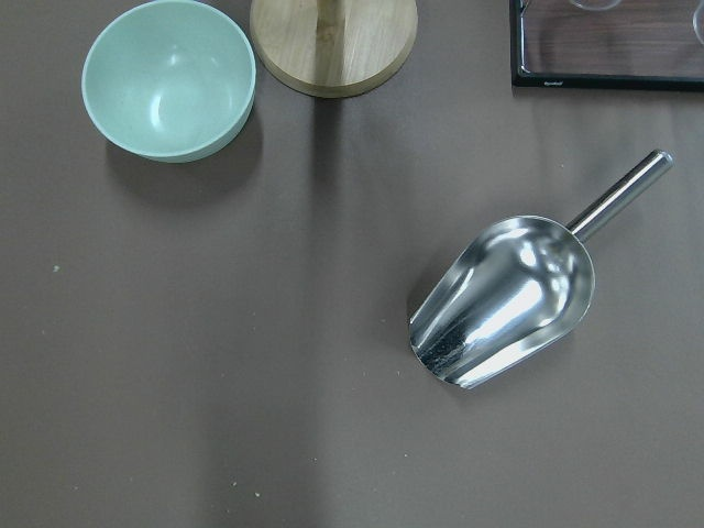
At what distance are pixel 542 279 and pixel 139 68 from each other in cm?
37.6

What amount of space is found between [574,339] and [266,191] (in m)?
0.284

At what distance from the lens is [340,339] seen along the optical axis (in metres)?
0.415

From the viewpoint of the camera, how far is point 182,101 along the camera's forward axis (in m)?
0.446

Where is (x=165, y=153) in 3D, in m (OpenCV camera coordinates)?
(-0.142, -0.082, 0.385)

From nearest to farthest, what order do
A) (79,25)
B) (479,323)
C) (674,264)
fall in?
1. (479,323)
2. (674,264)
3. (79,25)

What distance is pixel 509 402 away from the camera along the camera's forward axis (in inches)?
15.96

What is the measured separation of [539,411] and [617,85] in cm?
29.4

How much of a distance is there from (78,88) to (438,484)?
45.7cm

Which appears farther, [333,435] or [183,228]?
[183,228]

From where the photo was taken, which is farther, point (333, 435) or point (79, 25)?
point (79, 25)

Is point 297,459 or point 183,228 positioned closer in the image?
point 297,459

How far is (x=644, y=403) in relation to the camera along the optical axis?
405 millimetres

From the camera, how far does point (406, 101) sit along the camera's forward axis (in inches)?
17.84

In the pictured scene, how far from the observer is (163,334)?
41.5 cm

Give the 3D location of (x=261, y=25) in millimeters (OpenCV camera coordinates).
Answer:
(-82, -211, 454)

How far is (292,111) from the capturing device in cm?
45.1

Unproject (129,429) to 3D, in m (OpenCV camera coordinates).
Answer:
(-0.177, 0.132, 0.401)

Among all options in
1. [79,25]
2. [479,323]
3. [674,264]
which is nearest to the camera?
[479,323]

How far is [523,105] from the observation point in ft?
1.485

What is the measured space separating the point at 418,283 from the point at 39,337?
12.36 inches

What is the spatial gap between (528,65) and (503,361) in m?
0.262

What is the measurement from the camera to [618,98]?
45.4 cm
